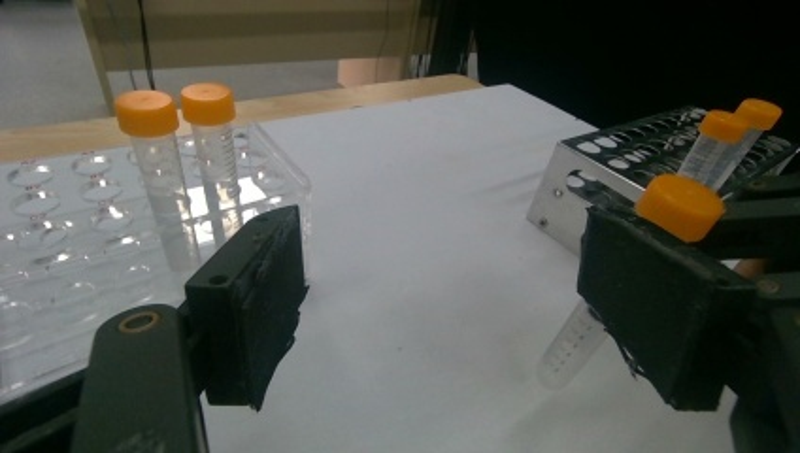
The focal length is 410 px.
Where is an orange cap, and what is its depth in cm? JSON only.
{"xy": [678, 202], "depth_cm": 11.9}
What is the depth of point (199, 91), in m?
0.172
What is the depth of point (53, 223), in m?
0.169
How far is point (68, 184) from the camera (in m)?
0.191
